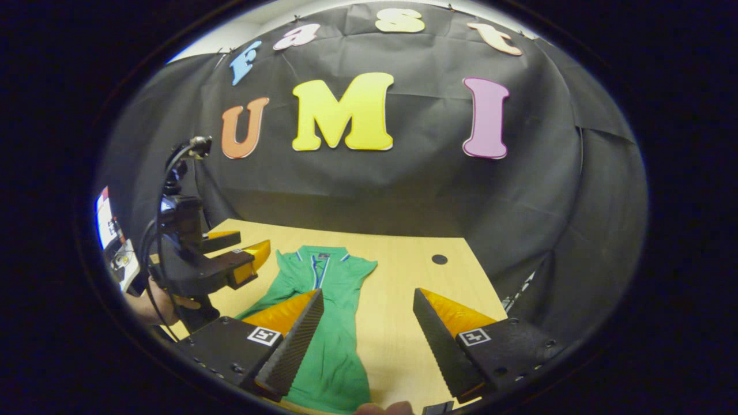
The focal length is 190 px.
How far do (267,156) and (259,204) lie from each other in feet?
0.79

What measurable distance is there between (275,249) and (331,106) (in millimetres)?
565

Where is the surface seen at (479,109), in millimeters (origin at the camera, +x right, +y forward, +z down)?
(329, 373, -380)

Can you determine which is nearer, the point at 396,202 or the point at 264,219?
the point at 396,202

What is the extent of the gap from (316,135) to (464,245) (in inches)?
26.14

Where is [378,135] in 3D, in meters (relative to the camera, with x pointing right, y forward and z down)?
(0.037, 0.491, -0.296)

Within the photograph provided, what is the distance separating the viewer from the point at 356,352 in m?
0.28

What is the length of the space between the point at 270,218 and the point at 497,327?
83.4 cm

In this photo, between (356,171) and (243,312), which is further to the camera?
(356,171)

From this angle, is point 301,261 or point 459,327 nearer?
point 459,327

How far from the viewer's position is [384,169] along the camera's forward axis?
543 millimetres

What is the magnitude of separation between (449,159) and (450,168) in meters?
0.03

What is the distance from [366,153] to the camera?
52.9 cm

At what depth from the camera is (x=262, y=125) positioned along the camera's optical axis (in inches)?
21.61

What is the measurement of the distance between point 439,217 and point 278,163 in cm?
60.9

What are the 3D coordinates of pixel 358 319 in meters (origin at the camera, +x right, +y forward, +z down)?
(-0.015, 0.361, 0.229)

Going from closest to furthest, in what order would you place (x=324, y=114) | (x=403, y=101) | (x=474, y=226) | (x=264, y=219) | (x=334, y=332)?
1. (x=334, y=332)
2. (x=403, y=101)
3. (x=324, y=114)
4. (x=474, y=226)
5. (x=264, y=219)

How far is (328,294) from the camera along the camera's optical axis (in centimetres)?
42.3

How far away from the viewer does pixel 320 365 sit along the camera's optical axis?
0.22m

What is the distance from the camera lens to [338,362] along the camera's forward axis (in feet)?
0.78

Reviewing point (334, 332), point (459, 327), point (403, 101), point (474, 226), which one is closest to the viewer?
point (459, 327)

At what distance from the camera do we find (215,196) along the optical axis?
0.75 m

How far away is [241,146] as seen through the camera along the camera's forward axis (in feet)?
1.98
